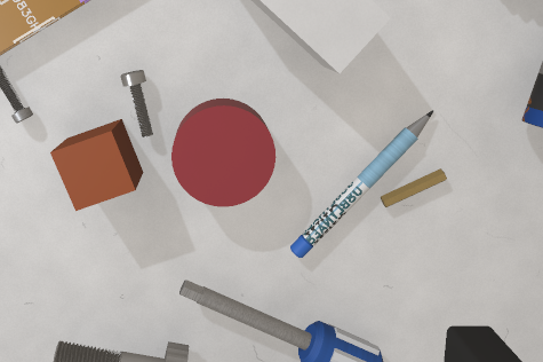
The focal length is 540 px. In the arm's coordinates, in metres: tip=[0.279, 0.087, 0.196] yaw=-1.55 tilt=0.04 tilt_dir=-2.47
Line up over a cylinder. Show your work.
Cylinder: at (223, 152)
Spot straight below the gripper: (215, 163)
Offset right in the image ≈ 0.003 m
Offset up in the image ≈ 0.005 m
Image right, in the arm's axes = (cos(yaw), sin(yaw)) = (cos(-1.55), sin(-1.55)) = (0.021, -1.000)
Image up, in the arm's axes = (-sin(yaw), cos(yaw)) = (1.000, 0.021)
Move = offset right × image right + offset up × image up = 0.003 × (0.021, -1.000) + 0.005 × (1.000, 0.021) = (0.005, -0.003) m
New position = tip + move = (0.279, 0.087) + (0.005, -0.003) = (0.284, 0.084) m
Length of the move = √(0.005² + (-0.003)²) = 0.006 m
Lined up before moving (within 0.02 m)? 0.006 < 0.02, so yes
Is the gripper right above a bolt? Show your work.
Bolt: at (138, 99)
Spot straight below the gripper: (215, 163)
Offset right in the image ≈ -0.037 m
Offset up in the image ≈ 0.028 m
Image right, in the arm's axes = (cos(yaw), sin(yaw)) = (cos(-1.55), sin(-1.55)) = (0.021, -1.000)
Image up, in the arm's axes = (-sin(yaw), cos(yaw)) = (1.000, 0.021)
Move = offset right × image right + offset up × image up = -0.037 × (0.021, -1.000) + 0.028 × (1.000, 0.021) = (0.027, 0.038) m
New position = tip + move = (0.279, 0.087) + (0.027, 0.038) = (0.306, 0.125) m
Length of the move = √(0.027² + 0.038²) = 0.047 m
Lined up (within 0.02 m)? 0.047 ≥ 0.02, so no
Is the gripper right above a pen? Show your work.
Pen: at (359, 187)
Spot straight below the gripper: (215, 163)
Offset right in the image ≈ 0.072 m
Offset up in the image ≈ -0.015 m
Image right, in the arm's axes = (cos(yaw), sin(yaw)) = (cos(-1.55), sin(-1.55)) = (0.021, -1.000)
Image up, in the arm's axes = (-sin(yaw), cos(yaw)) = (1.000, 0.021)
Move = offset right × image right + offset up × image up = 0.072 × (0.021, -1.000) + (-0.015) × (1.000, 0.021) = (-0.013, -0.072) m
New position = tip + move = (0.279, 0.087) + (-0.013, -0.072) = (0.266, 0.015) m
Length of the move = √((-0.013)² + (-0.072)²) = 0.073 m
Lined up (within 0.02 m)? 0.073 ≥ 0.02, so no
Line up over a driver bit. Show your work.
Driver bit: at (413, 188)
Spot straight below the gripper: (215, 163)
Offset right in the image ≈ 0.101 m
Offset up in the image ≈ -0.017 m
Image right, in the arm's axes = (cos(yaw), sin(yaw)) = (cos(-1.55), sin(-1.55)) = (0.021, -1.000)
Image up, in the arm's axes = (-sin(yaw), cos(yaw)) = (1.000, 0.021)
Move = offset right × image right + offset up × image up = 0.101 × (0.021, -1.000) + (-0.017) × (1.000, 0.021) = (-0.015, -0.101) m
New position = tip + move = (0.279, 0.087) + (-0.015, -0.101) = (0.264, -0.014) m
Length of the move = √((-0.015)² + (-0.101)²) = 0.102 m
Lined up before moving (within 0.02 m)? 0.102 ≥ 0.02, so no
